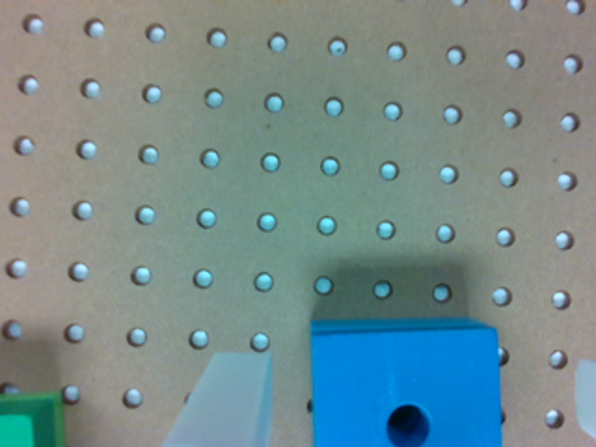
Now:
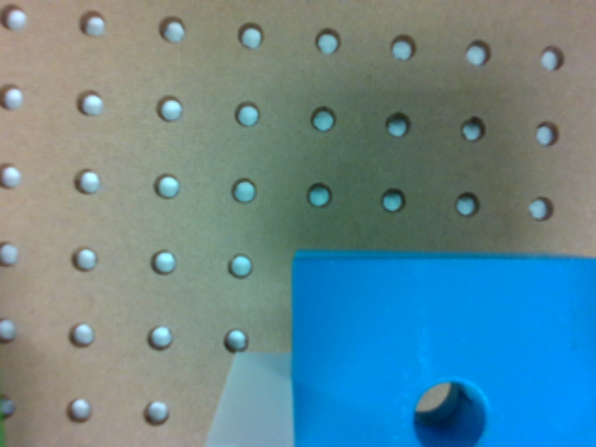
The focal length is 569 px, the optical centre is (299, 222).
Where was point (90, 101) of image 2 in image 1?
[144, 212]
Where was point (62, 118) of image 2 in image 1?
[122, 226]
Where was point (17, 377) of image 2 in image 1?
[80, 432]
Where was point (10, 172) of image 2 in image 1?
[79, 268]
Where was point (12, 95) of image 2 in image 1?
[83, 208]
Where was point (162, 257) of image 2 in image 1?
[198, 336]
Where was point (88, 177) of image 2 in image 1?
[141, 272]
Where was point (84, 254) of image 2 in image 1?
[136, 333]
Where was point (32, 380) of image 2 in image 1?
[92, 435]
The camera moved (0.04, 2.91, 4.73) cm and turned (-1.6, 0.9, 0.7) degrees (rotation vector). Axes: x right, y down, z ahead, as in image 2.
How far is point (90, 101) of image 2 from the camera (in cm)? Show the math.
Same point in image 1: (144, 212)
Lens distortion: small
With the camera's turn undone = (144, 212) rotated by (1.6, -0.9, -0.7) degrees = (134, 198)
Disparity in y = 198 - 101 = 97 px
Pixels from centre = 198 - 222 = -24 px
Depth = (focal length × move down - pixels from centre × move ahead) / disparity = (569 × 2.91 - (-24) × 4.73) / 97 = (1655.79 - (-113.52)) / 97 = 1769.31 / 97 = 18.2 cm
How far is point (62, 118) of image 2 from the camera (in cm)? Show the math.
Same point in image 1: (122, 226)
Lens distortion: small
With the camera's turn undone = (122, 226) rotated by (1.6, -0.9, -0.7) degrees = (112, 212)
Disparity in y = 212 - 118 = 94 px
Pixels from centre = 212 - 222 = -10 px
Depth = (focal length × move down - pixels from centre × move ahead) / disparity = (569 × 2.91 - (-10) × 4.73) / 94 = (1655.79 - (-47.3)) / 94 = 1703.09 / 94 = 18.1 cm
